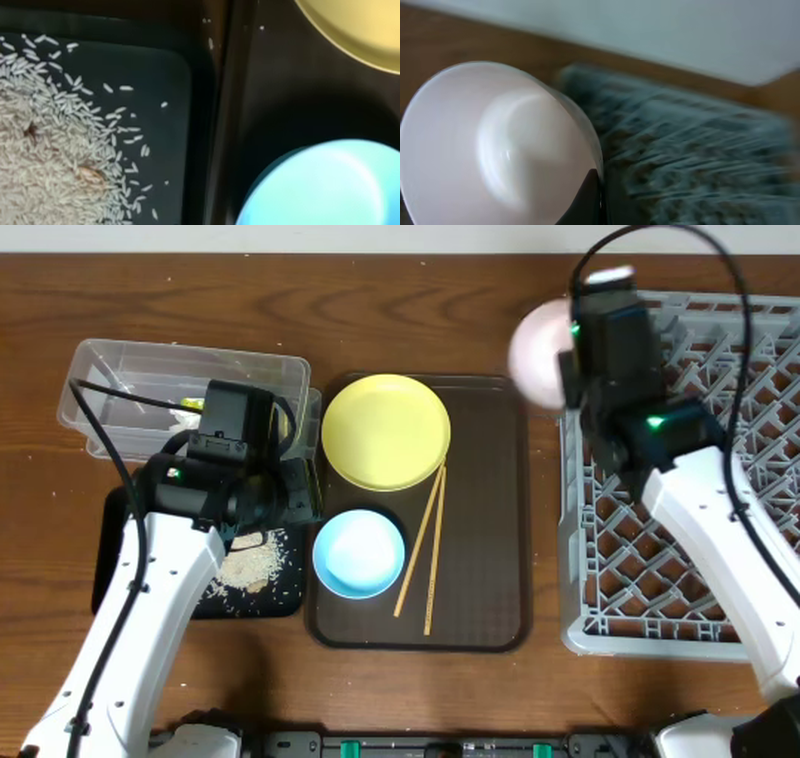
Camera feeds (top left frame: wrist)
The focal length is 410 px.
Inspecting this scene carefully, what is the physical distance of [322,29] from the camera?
223 millimetres

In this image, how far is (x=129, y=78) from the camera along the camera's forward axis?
0.760 feet

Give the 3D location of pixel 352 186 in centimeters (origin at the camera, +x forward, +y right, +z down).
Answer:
(24.3, 9.6, 4.6)

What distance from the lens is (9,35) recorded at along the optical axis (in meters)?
0.23

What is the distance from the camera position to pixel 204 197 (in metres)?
0.24

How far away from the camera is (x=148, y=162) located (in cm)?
23.7

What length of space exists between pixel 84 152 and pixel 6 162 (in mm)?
39

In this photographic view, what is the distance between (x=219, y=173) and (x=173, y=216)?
37 millimetres

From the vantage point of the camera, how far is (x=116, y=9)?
229 millimetres

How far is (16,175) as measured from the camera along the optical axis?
0.23 metres

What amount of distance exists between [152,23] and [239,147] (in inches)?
3.32

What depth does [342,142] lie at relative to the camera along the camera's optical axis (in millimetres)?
205

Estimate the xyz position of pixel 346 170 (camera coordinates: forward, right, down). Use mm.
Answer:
(241, 90, 36)

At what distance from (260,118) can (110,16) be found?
9.9 cm

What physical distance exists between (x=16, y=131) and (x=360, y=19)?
0.20 m

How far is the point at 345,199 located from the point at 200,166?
0.09 metres

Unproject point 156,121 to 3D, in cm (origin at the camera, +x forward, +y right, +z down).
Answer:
(23.5, -2.3, 0.5)

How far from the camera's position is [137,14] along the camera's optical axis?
0.753ft
